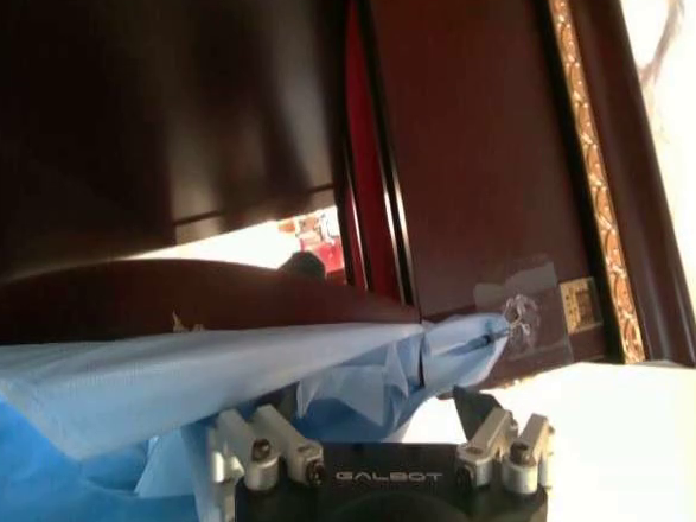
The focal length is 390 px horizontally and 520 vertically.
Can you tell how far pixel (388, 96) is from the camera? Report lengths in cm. 28.4 cm.
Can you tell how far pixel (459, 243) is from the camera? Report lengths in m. 0.271 m.
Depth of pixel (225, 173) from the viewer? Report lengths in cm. 102.3 cm.
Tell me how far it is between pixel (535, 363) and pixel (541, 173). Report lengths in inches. 4.1 in.
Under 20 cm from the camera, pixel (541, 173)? No.
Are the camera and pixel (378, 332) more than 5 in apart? Yes.
